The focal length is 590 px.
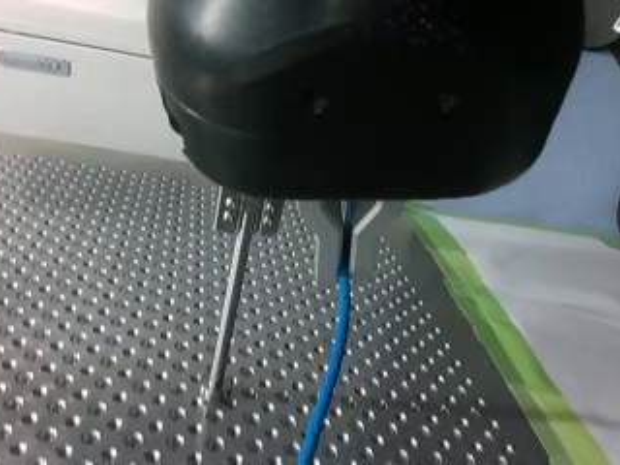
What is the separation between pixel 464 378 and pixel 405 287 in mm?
121

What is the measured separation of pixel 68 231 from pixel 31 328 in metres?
0.134

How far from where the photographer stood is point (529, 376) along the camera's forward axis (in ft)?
1.373

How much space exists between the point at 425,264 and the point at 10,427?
38.4 centimetres

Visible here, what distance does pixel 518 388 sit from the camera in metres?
0.401

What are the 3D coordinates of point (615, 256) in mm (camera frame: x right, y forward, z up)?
(375, 736, -30)

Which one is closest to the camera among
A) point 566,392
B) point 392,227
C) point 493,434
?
point 493,434

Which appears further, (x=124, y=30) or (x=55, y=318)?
(x=124, y=30)

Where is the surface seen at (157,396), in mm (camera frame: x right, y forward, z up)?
(-83, 316, -89)

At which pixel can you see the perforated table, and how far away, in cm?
(26,320), 35.0 cm

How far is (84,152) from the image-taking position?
0.633m

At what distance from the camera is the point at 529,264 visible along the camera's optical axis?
62.9cm

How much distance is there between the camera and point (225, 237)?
0.517m

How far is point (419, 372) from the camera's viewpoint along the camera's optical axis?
0.390 metres

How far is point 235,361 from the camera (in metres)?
0.359

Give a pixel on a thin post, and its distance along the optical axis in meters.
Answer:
(233,299), 0.300 meters

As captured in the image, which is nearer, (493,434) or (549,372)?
(493,434)

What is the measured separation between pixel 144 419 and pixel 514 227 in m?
0.562

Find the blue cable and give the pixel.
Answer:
[338, 343]

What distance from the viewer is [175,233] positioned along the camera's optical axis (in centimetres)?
49.9
